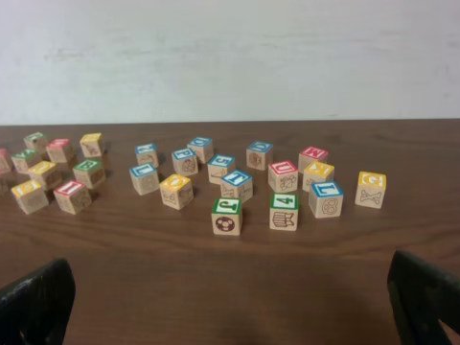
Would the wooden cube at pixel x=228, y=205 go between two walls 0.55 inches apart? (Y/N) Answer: N
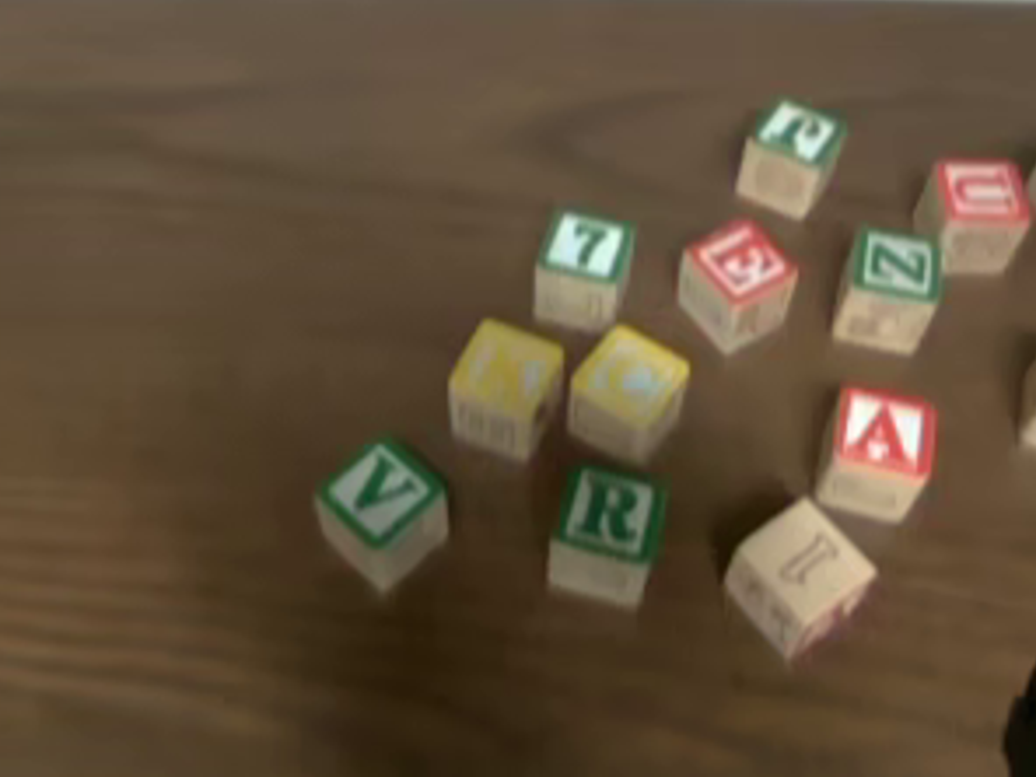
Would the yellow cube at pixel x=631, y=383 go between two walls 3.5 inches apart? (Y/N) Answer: Y
